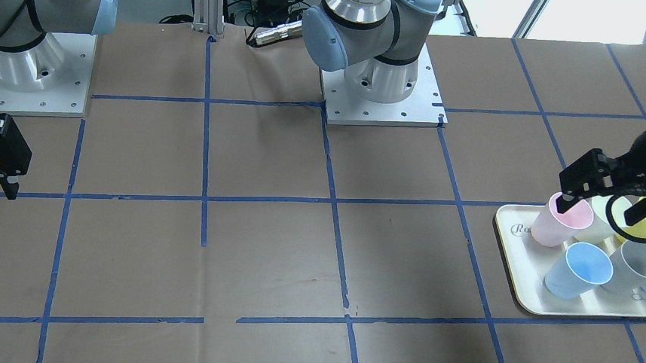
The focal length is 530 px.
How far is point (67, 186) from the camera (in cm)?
97.4
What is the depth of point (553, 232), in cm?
90.5
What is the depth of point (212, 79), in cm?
112.1
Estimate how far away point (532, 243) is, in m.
0.948
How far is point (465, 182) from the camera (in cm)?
102.2
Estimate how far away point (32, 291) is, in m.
0.863
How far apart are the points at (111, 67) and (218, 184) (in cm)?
38.9
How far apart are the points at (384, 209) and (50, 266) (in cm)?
60.4
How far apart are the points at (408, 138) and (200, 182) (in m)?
0.434
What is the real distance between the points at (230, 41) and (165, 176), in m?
0.396
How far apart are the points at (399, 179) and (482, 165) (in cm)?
17.5
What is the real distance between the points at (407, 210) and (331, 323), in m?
0.279
